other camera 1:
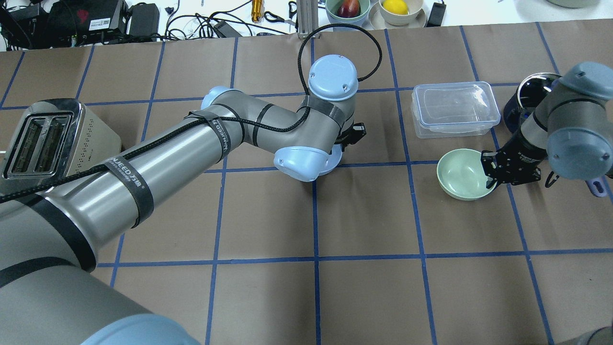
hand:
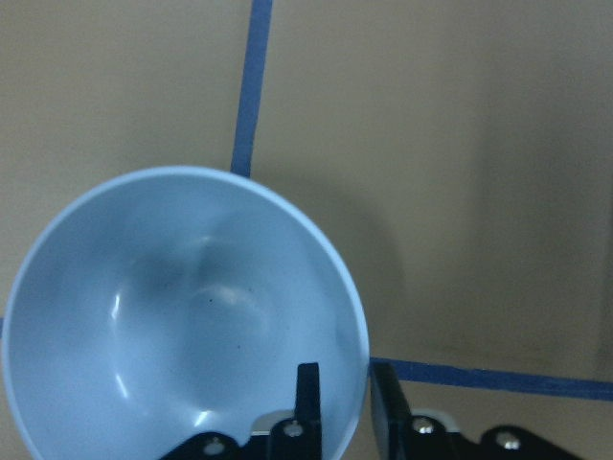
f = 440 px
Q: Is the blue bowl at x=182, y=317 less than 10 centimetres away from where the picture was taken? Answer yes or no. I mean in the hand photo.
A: no
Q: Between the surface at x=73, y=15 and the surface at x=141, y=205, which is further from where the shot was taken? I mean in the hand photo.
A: the surface at x=73, y=15
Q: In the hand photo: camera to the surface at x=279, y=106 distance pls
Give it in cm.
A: about 21.4 centimetres
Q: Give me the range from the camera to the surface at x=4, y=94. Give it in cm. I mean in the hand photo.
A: about 20.7 centimetres
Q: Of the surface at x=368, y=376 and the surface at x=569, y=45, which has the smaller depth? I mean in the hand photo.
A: the surface at x=368, y=376
